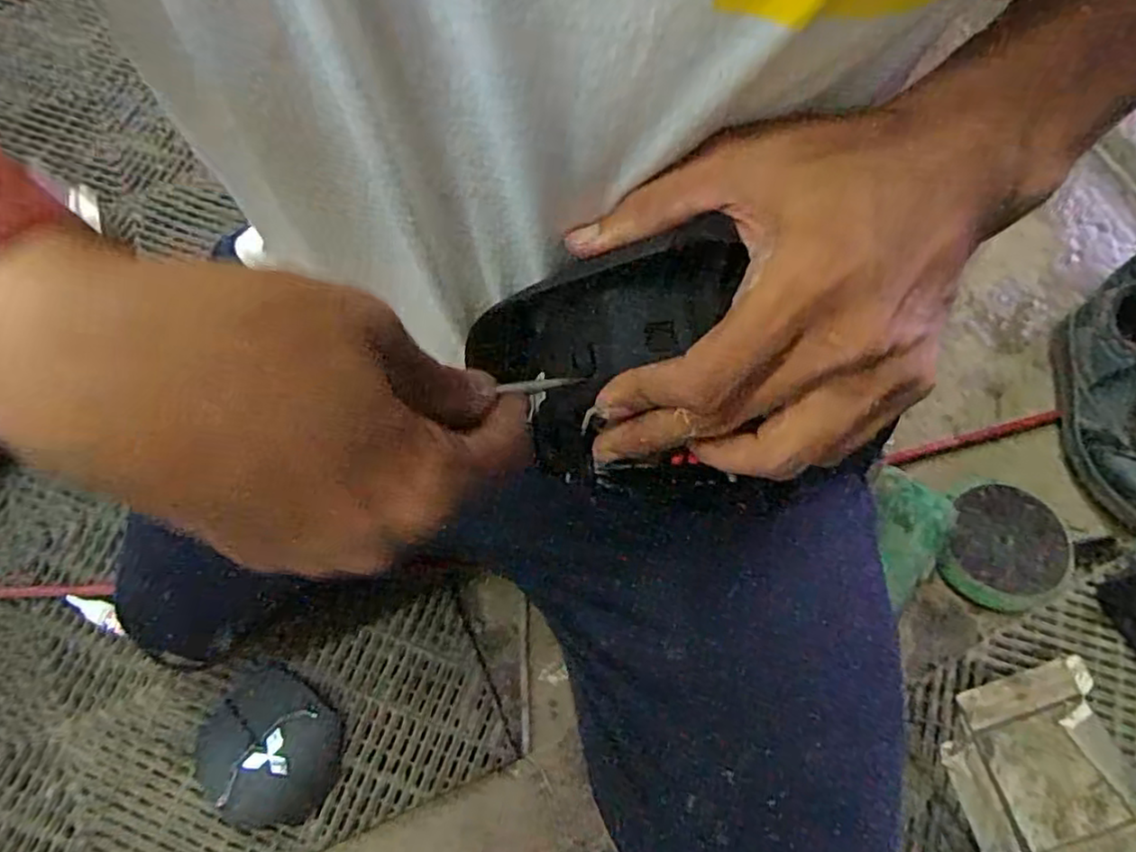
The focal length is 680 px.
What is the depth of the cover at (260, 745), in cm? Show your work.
Edges: (270, 662), (270, 828)
True size ≈ 15.9 cm
Size in pixels = 828 − 662 = 166 px
Depth = focal length × true size / size in pixels = 680 × 15.9 / 166 = 65.1 cm
